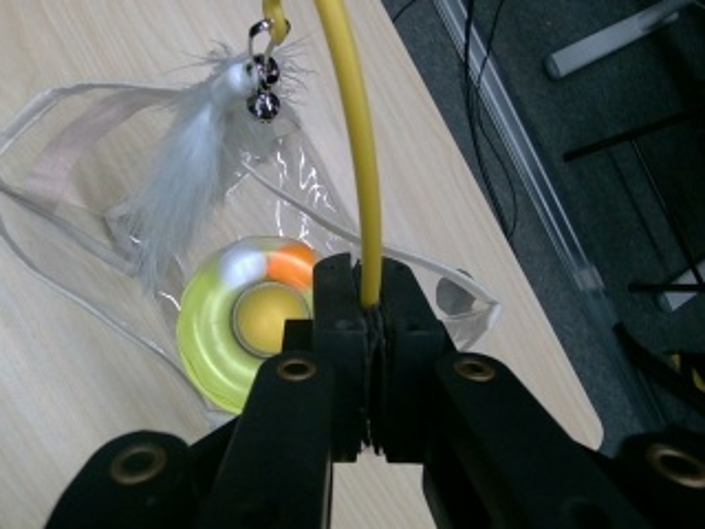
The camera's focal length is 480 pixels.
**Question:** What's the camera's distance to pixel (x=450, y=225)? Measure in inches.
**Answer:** It's roughly 20.7 inches from the lens.

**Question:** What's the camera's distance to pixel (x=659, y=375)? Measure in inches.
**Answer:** It's roughly 53.1 inches from the lens.

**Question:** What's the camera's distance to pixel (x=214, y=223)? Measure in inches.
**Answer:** It's roughly 17.4 inches from the lens.

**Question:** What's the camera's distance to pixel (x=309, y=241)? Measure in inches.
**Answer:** It's roughly 18.6 inches from the lens.

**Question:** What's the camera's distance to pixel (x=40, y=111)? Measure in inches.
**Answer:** It's roughly 11.7 inches from the lens.

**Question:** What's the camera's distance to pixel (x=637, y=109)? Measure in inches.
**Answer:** It's roughly 58.6 inches from the lens.

